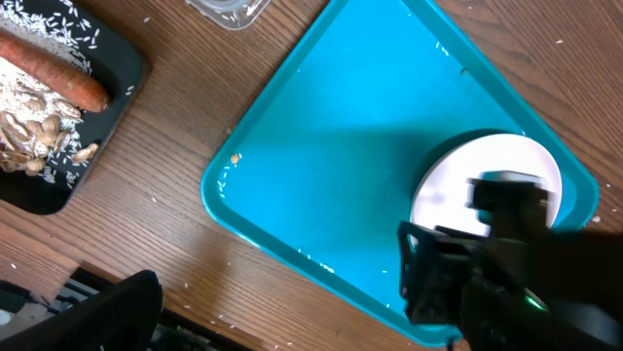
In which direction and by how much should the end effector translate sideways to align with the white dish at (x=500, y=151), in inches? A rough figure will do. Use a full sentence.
Measured left/right from the fingertips, the white dish at (x=500, y=151) sits 8 in to the right.
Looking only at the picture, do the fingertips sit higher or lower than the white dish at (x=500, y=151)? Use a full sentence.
The fingertips are lower in the picture.
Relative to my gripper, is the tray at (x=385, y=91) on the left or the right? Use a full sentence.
In the photo, the tray at (x=385, y=91) is found to the right of the gripper.
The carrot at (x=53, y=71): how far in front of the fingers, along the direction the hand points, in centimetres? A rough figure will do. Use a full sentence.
The gripper's remaining advance to be level with the carrot at (x=53, y=71) is 20 cm.
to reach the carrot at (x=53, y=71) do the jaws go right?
No.
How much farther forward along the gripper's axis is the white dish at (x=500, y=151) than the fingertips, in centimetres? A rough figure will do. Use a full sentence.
Counting only the direction the gripper points, the white dish at (x=500, y=151) is ahead of the jaw tips by 27 cm.
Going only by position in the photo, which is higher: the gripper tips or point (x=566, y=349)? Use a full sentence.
The gripper tips are higher in the photo.
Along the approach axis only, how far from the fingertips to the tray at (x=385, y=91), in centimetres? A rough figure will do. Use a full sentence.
The fingertips would draw level with the tray at (x=385, y=91) after a forward move of 26 cm.
